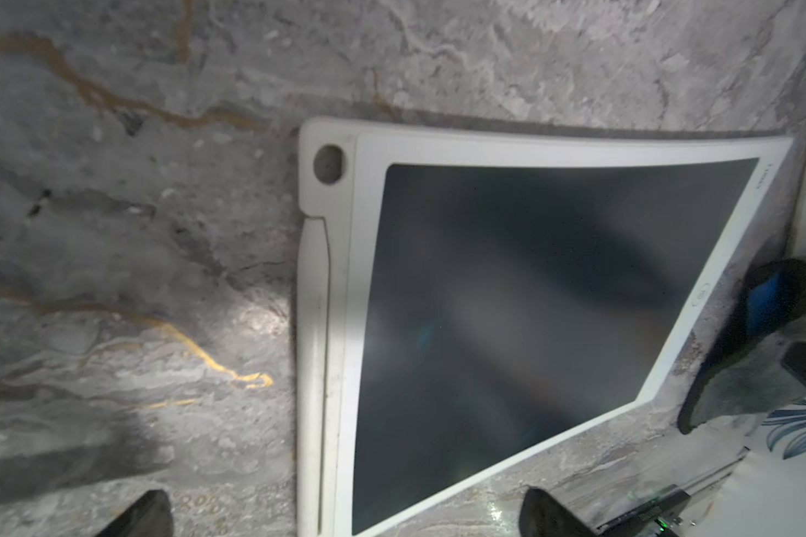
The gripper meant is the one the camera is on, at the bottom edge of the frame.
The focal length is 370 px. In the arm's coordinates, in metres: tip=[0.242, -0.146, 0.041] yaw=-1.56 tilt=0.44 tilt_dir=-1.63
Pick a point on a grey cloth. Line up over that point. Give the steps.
Grey cloth: at (747, 384)
Where the gripper would land: (308, 427)
Gap right in the image ≈ 0.348 m
Gap up in the image ≈ -0.098 m (measured in the arm's xy plane; from this camera angle, the point appears above the landing spot)
Image right, in the arm's axes = (cos(yaw), sin(yaw)) = (cos(-1.56), sin(-1.56)) = (0.011, -1.000)
Image up, in the arm's axes = (-sin(yaw), cos(yaw)) = (1.000, 0.011)
Move = gap right * image right + gap up * image up = 0.348 * (0.011, -1.000) + (-0.098) * (1.000, 0.011) = (-0.094, -0.349) m
New position = tip + move = (0.242, -0.146) + (-0.094, -0.349) = (0.148, -0.495) m
Length of the move = sqrt((-0.094)^2 + (-0.349)^2) = 0.361 m
Lined up before the move (within 0.02 m)? 0.361 >= 0.02, so no
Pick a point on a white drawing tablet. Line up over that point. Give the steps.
White drawing tablet: at (510, 268)
Where the gripper would land: (308, 427)
Gap right in the image ≈ 0.078 m
Gap up in the image ≈ 0.038 m
Image right, in the arm's axes = (cos(yaw), sin(yaw)) = (cos(-1.56), sin(-1.56)) = (0.011, -1.000)
Image up, in the arm's axes = (-sin(yaw), cos(yaw)) = (1.000, 0.011)
Move = gap right * image right + gap up * image up = 0.078 * (0.011, -1.000) + 0.038 * (1.000, 0.011) = (0.039, -0.078) m
New position = tip + move = (0.242, -0.146) + (0.039, -0.078) = (0.281, -0.224) m
Length of the move = sqrt(0.039^2 + (-0.078)^2) = 0.087 m
Lined up before the move (within 0.02 m)? 0.087 >= 0.02, so no
